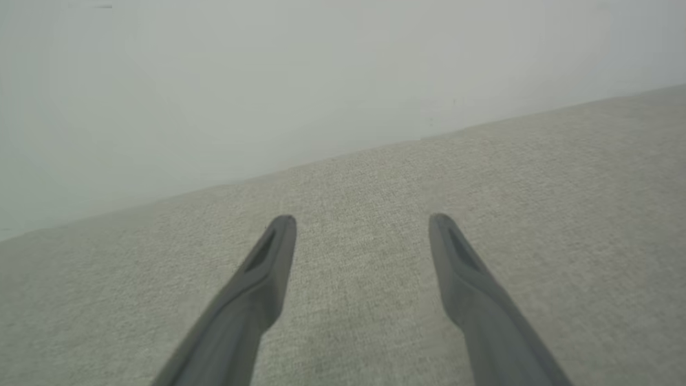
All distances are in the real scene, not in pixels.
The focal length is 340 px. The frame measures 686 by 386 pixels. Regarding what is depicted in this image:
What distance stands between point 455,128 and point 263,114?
28.7 centimetres

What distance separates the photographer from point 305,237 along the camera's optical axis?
0.205 metres

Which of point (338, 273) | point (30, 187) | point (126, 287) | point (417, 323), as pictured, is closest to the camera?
point (417, 323)

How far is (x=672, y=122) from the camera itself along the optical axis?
0.238 m

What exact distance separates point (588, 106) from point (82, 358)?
40.6cm

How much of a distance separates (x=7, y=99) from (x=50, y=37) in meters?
0.101

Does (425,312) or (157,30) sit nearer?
(425,312)

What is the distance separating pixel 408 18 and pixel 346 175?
0.935 ft

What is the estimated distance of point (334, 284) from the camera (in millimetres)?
165

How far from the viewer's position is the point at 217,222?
0.246 m

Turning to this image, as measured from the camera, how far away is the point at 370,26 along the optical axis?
439 millimetres

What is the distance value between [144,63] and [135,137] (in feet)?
0.323

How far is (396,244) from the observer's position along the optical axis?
0.180 metres

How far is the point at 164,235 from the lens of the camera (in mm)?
247

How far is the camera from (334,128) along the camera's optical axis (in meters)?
0.496

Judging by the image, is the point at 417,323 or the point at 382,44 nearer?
the point at 417,323

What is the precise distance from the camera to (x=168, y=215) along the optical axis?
10.90 inches

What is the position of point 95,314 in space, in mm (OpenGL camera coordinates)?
(-130, -64, -184)

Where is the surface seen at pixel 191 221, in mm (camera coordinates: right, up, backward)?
(-110, -21, -258)

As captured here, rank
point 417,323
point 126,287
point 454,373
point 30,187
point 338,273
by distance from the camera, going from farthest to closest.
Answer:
1. point 30,187
2. point 126,287
3. point 338,273
4. point 417,323
5. point 454,373

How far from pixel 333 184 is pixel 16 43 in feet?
1.391

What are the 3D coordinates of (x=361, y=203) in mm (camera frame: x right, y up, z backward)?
(13, -7, -227)

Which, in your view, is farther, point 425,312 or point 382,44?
point 382,44
